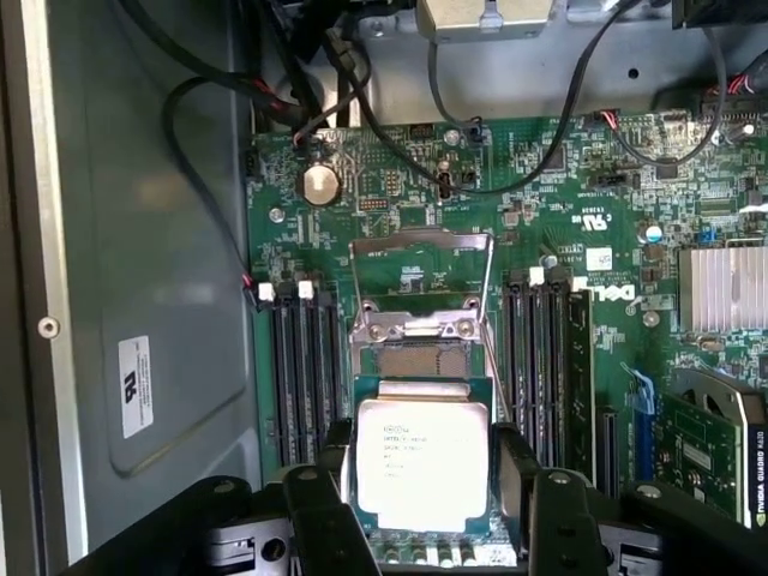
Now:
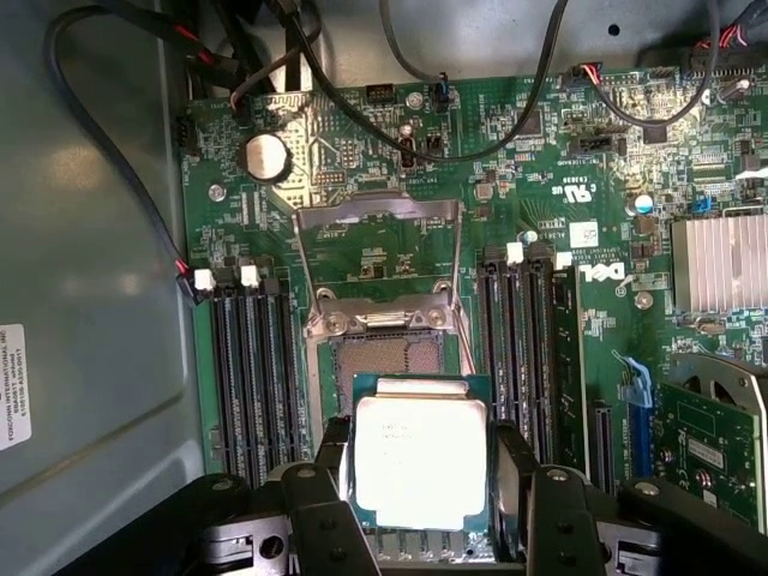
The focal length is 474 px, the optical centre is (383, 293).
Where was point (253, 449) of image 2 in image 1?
[303, 437]
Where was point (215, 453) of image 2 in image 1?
[270, 439]
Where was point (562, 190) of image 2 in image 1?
[580, 219]
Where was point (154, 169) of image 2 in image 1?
[226, 195]
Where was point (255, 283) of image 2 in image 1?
[310, 296]
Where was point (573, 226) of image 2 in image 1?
[589, 251]
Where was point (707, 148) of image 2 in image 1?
[714, 184]
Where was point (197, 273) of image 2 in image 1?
[261, 285]
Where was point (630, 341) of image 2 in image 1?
[638, 354]
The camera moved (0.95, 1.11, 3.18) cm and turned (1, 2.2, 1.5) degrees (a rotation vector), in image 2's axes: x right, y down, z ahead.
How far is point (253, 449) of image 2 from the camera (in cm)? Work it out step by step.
Match in image 1: (303, 437)
Lens distortion: small
Without the rotation = (303, 437) rotated by (-1, -2.2, -1.5) degrees = (288, 449)
Shift in x = 288 − 253 = 35 px
Pixels from centre = 288 − 383 = -95 px
Depth = (focal length × move right − pixels from centre × move ahead) / shift = (474 × 0.95 − (-95) × 3.18) / 35 = (450.3 − (-302.1)) / 35 = 752.4 / 35 = 21.5 cm
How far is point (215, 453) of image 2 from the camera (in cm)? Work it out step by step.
Match in image 1: (270, 439)
Lens distortion: small
Without the rotation = (270, 439) rotated by (-1, -2.2, -1.5) degrees = (254, 453)
Shift in x = 254 − 215 = 39 px
Pixels from centre = 254 − 383 = -129 px
Depth = (focal length × move right − pixels from centre × move ahead) / shift = (474 × 0.95 − (-129) × 3.18) / 39 = (450.3 − (-410.22)) / 39 = 860.52 / 39 = 22.1 cm
